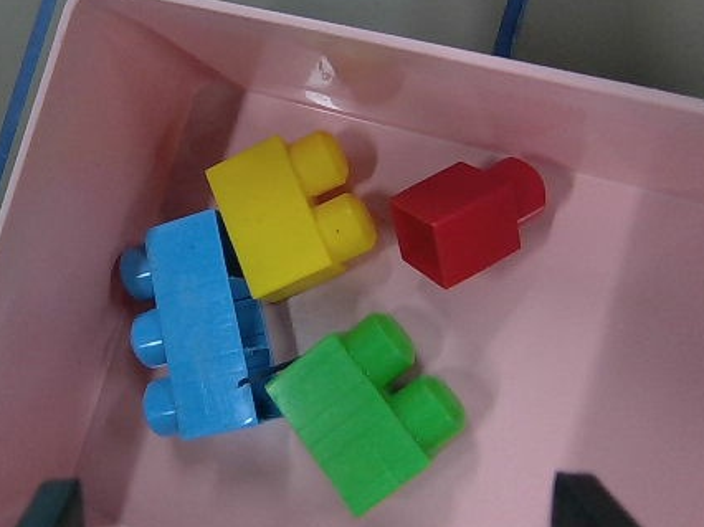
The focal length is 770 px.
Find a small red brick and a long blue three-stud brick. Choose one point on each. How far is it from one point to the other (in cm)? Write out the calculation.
Small red brick: at (465, 223), depth ≈ 29.0 cm
Long blue three-stud brick: at (200, 324), depth ≈ 33.4 cm
Difference across the image ≈ 11.2 cm
Depth difference = 33.4 - 29.0 = 4.4 cm
Straight-line distance = sqrt(difference across the image^2 + depth difference^2) = sqrt(11.2^2 + 4.4^2) = 12.0 cm
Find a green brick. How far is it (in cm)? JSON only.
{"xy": [361, 418], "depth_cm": 30.3}
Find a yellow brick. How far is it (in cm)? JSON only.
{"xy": [285, 217], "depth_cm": 32.7}
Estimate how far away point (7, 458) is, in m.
0.334
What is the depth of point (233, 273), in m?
0.341
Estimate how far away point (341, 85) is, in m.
0.316
